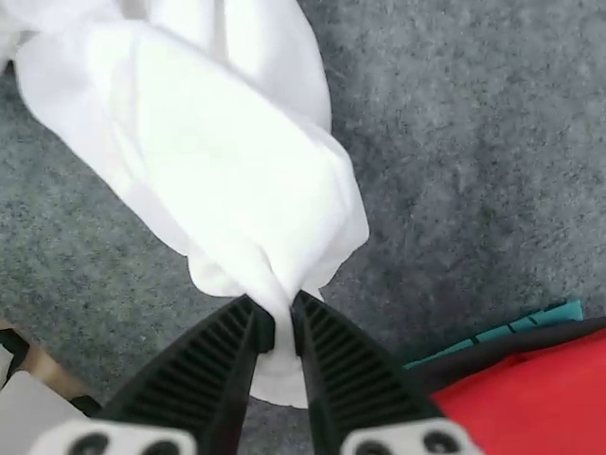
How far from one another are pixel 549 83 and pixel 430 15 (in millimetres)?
79

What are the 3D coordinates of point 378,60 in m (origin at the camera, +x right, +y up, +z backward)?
(0.033, 0.083, -0.212)

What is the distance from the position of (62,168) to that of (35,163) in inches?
0.45

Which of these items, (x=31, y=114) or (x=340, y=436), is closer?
(x=340, y=436)

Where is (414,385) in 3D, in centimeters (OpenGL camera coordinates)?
(2.1, -3.3, -8.9)

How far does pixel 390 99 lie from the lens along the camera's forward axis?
0.219m

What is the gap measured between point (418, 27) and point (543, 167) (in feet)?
0.356

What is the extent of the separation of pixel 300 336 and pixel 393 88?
15.0 centimetres

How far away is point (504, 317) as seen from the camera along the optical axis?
0.272 metres

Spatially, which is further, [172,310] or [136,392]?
[172,310]

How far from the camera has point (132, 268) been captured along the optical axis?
8.66 inches

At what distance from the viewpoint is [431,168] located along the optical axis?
234mm

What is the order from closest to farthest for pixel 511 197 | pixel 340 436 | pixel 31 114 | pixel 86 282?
pixel 340 436 < pixel 31 114 < pixel 86 282 < pixel 511 197

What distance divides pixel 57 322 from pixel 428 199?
208 millimetres

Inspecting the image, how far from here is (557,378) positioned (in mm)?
216

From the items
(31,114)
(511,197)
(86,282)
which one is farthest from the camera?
(511,197)

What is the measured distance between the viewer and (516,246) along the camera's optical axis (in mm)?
258

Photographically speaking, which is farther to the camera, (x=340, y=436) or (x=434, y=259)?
(x=434, y=259)

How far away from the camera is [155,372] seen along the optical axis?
90 millimetres

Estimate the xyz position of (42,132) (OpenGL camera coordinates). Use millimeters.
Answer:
(-122, 43, -194)

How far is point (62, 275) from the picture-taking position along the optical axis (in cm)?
21.5

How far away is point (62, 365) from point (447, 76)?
0.829 ft

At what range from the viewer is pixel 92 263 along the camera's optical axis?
0.216 metres
